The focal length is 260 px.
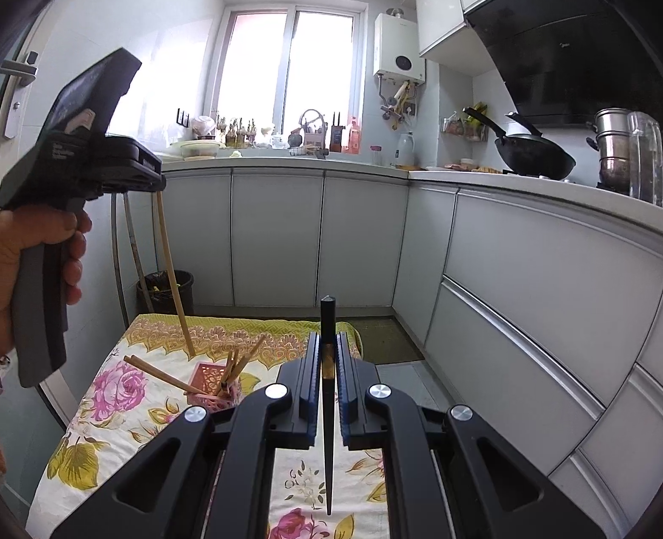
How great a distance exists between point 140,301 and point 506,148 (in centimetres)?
151.2

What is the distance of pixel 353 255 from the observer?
1.231m

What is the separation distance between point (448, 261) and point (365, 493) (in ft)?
2.577

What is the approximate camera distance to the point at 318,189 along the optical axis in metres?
1.102

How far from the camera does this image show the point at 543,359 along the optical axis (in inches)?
16.85

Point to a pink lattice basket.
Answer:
[214, 388]

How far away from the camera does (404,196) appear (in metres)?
1.169

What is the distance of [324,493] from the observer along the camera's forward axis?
0.860 feet

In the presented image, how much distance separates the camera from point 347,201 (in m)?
1.140

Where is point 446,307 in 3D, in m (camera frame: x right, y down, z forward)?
(0.412, 0.133, 0.865)

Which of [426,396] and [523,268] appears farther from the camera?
[426,396]

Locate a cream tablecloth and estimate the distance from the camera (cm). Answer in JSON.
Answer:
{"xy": [120, 403], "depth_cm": 32.3}

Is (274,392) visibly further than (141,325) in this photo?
No

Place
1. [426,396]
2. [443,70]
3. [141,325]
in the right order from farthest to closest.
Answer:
[443,70] > [426,396] > [141,325]

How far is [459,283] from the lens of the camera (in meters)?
0.794

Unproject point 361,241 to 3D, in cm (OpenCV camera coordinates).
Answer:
(13.9, -13.1, 121.3)

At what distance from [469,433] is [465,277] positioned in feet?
2.662

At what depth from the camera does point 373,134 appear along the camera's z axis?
1551 mm

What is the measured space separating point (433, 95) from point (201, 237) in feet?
5.128
